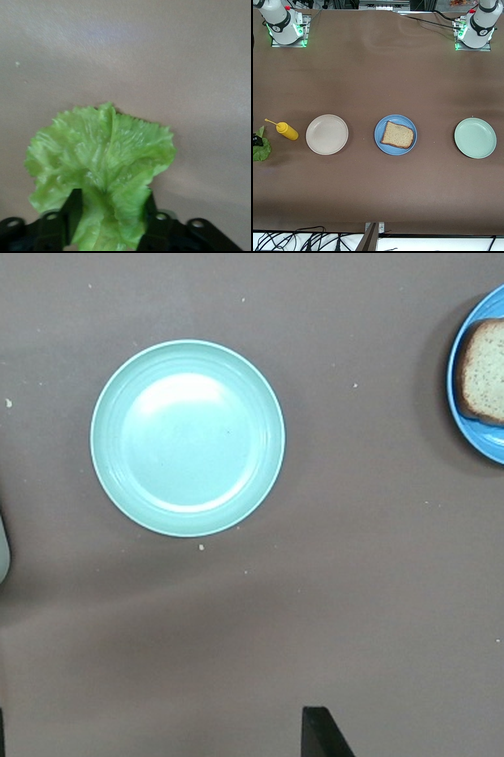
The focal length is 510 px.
Give me the depth of the smooth mint-green plate near (189,437).
about 53.3 centimetres
Is the smooth mint-green plate near (189,437) to the gripper's left or to its right?
right
Teleop question: on the wrist feed, do I drive up or down to aim at the smooth mint-green plate near (189,437)?
up
